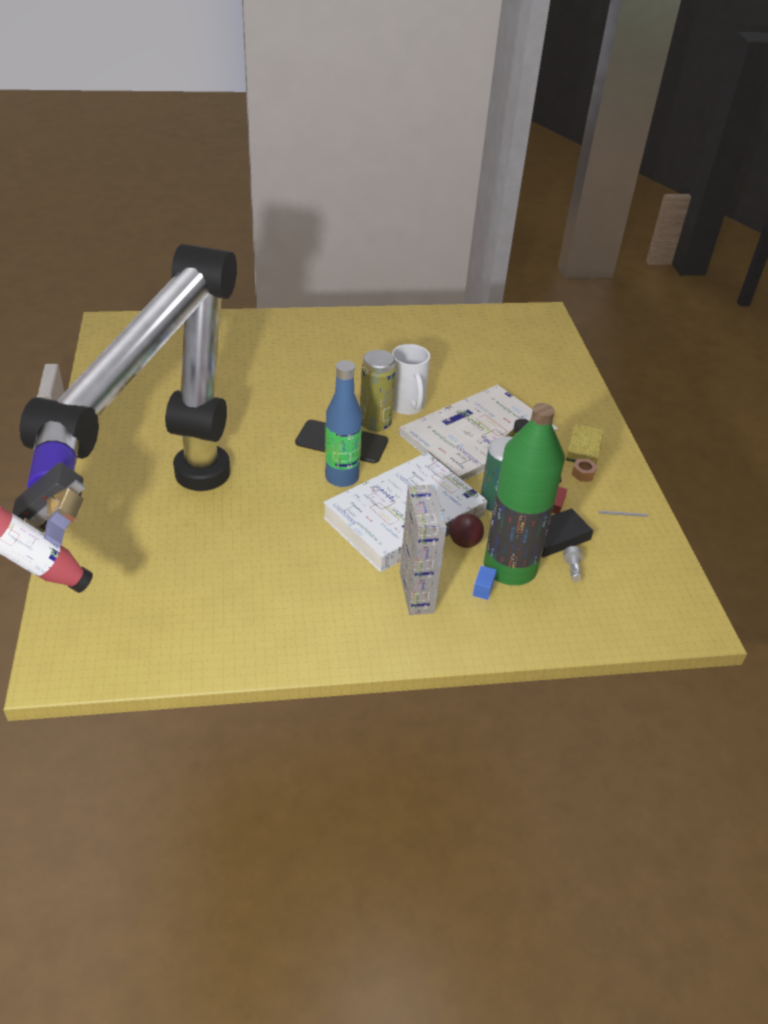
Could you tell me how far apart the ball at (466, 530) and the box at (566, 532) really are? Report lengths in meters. Measured point to point, the ball at (466, 530) and the box at (566, 532) are 0.17 m apart.
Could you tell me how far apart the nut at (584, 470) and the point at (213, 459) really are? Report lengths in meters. Measured point to point, the nut at (584, 470) and the point at (213, 459) are 0.65 m apart.
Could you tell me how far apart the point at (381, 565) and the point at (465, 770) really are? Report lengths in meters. Measured point to point, the point at (381, 565) and the point at (465, 770) are 0.92 m apart.
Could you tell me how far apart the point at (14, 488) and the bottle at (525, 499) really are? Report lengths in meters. Measured point to point, the point at (14, 488) and the bottle at (525, 499) are 1.98 m apart.
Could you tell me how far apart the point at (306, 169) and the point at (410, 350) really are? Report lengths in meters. Measured point to point, the point at (306, 169) and the point at (410, 350) are 1.01 m apart.
